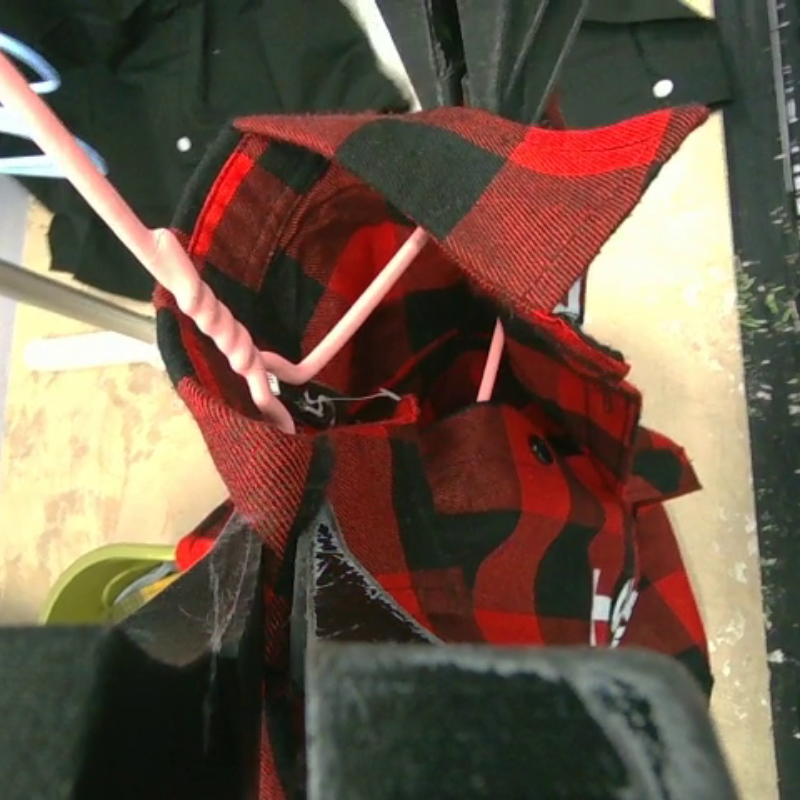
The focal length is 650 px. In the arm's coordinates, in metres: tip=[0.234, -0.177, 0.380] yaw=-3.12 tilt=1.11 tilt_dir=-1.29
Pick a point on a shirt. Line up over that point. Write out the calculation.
Shirt: at (502, 500)
Spot straight below the gripper: (534, 537)
Offset right in the picture: about 0.031 m (measured parallel to the ground, though from here the point appears left of the landing spot)
Offset up in the picture: about 0.008 m
Picture right, in the arm's axes = (cos(yaw), sin(yaw)) = (cos(-3.12), sin(-3.12)) = (-1.000, -0.022)
Picture up, in the arm's axes = (-sin(yaw), cos(yaw)) = (0.022, -1.000)
Move = offset right * picture right + offset up * picture up = 0.031 * (-1.000, -0.022) + 0.008 * (0.022, -1.000) = (-0.031, -0.009) m
New position = tip + move = (0.234, -0.177) + (-0.031, -0.009) = (0.203, -0.186) m
Distance to move = sqrt((-0.031)^2 + (-0.009)^2) = 0.032 m
Lined up already (within 0.02 m)? 0.032 >= 0.02, so no
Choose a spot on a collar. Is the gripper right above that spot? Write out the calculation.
Collar: at (275, 559)
Spot straight below the gripper: (534, 537)
Offset right in the picture: about 0.015 m (measured parallel to the ground, though from here the point appears left of the landing spot)
Offset up in the picture: about -0.009 m
Picture right, in the arm's axes = (cos(yaw), sin(yaw)) = (cos(-3.12), sin(-3.12)) = (-1.000, -0.022)
Picture up, in the arm's axes = (-sin(yaw), cos(yaw)) = (0.022, -1.000)
Move = offset right * picture right + offset up * picture up = 0.015 * (-1.000, -0.022) + (-0.009) * (0.022, -1.000) = (-0.015, 0.009) m
New position = tip + move = (0.234, -0.177) + (-0.015, 0.009) = (0.219, -0.168) m
Distance to move = sqrt((-0.015)^2 + 0.009^2) = 0.017 m
Lined up (within 0.02 m)? 0.017 < 0.02, so yes
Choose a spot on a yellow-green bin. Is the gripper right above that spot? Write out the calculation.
Yellow-green bin: at (100, 584)
Spot straight below the gripper: (534, 537)
Offset right in the picture: about -0.270 m
Offset up in the picture: about -0.033 m
Picture right, in the arm's axes = (cos(yaw), sin(yaw)) = (cos(-3.12), sin(-3.12)) = (-1.000, -0.022)
Picture up, in the arm's axes = (-sin(yaw), cos(yaw)) = (0.022, -1.000)
Move = offset right * picture right + offset up * picture up = -0.270 * (-1.000, -0.022) + (-0.033) * (0.022, -1.000) = (0.269, 0.039) m
New position = tip + move = (0.234, -0.177) + (0.269, 0.039) = (0.503, -0.138) m
Distance to move = sqrt(0.269^2 + 0.039^2) = 0.272 m
Lined up (within 0.02 m)? 0.272 >= 0.02, so no
